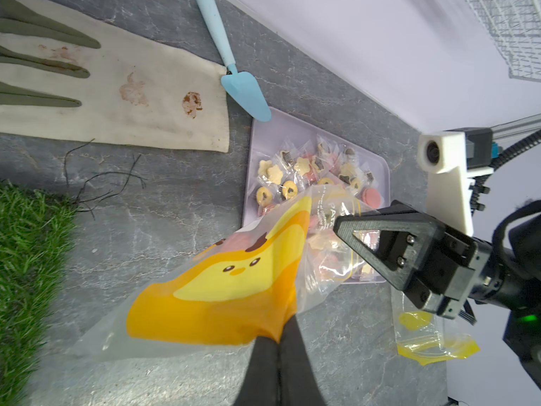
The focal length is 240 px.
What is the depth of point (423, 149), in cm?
21.1
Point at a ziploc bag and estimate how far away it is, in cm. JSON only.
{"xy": [429, 341], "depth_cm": 51.0}
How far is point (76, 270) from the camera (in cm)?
25.1
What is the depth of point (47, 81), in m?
0.248
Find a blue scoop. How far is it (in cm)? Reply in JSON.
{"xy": [240, 83], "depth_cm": 38.3}
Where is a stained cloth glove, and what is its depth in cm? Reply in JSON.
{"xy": [80, 81], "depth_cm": 26.4}
